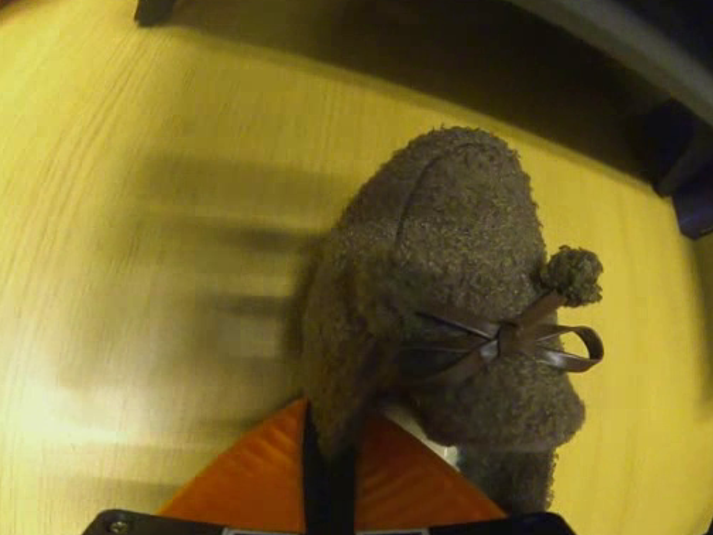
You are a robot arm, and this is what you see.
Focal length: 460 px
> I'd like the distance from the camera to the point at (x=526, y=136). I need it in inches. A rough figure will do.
Somewhere near 11 inches.
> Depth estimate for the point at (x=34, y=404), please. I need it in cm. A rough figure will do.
14 centimeters or so.
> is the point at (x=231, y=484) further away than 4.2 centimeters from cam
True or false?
True.
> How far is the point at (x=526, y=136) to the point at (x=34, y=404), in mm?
approx 331 millimeters
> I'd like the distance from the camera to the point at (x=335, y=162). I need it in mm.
Looks like 222 millimeters.
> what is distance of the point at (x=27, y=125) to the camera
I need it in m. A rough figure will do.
Maybe 0.17 meters.
